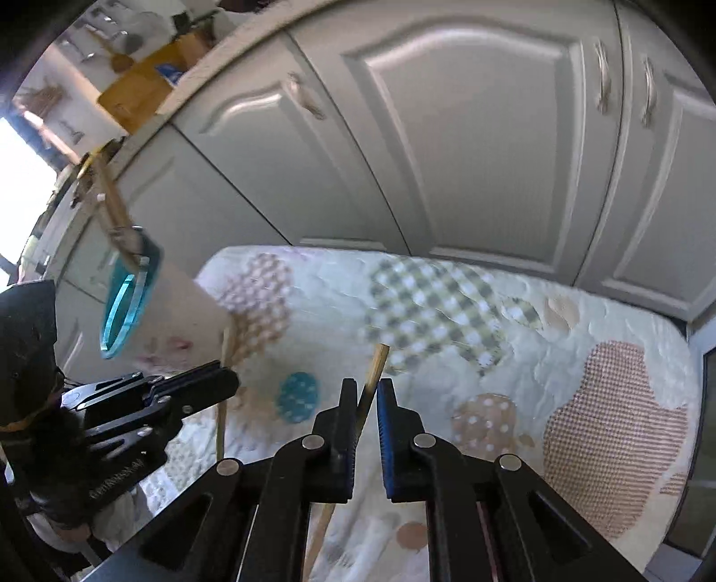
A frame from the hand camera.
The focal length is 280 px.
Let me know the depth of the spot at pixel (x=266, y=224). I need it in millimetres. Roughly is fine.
It's 852 millimeters away.
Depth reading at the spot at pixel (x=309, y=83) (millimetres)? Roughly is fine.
It's roughly 323 millimeters from the lens.
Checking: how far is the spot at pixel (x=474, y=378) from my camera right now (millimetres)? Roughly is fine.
161 millimeters or so.
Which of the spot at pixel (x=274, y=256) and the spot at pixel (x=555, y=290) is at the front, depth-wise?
The spot at pixel (x=555, y=290).
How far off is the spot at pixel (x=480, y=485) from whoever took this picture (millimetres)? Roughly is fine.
Around 62 millimeters.
